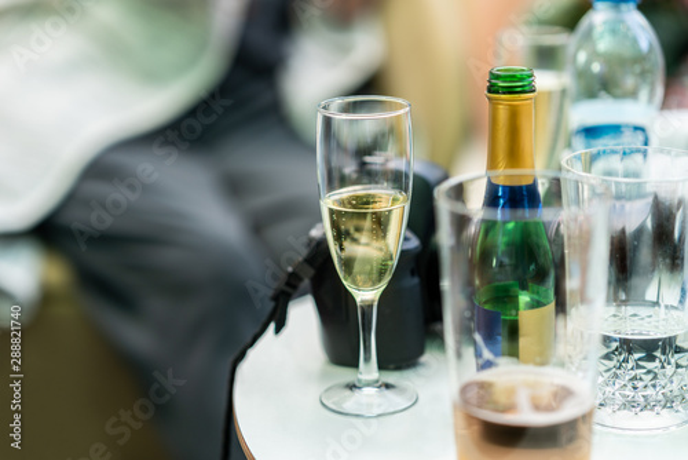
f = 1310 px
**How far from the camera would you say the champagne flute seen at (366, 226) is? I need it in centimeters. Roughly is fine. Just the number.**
78

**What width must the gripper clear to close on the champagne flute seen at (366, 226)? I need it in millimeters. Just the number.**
49

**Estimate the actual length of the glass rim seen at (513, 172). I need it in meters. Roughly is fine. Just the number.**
0.09

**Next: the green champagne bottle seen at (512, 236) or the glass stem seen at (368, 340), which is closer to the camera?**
green champagne bottle

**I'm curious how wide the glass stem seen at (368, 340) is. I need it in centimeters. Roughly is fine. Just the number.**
1

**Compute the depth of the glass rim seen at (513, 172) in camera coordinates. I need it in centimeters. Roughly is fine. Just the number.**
70

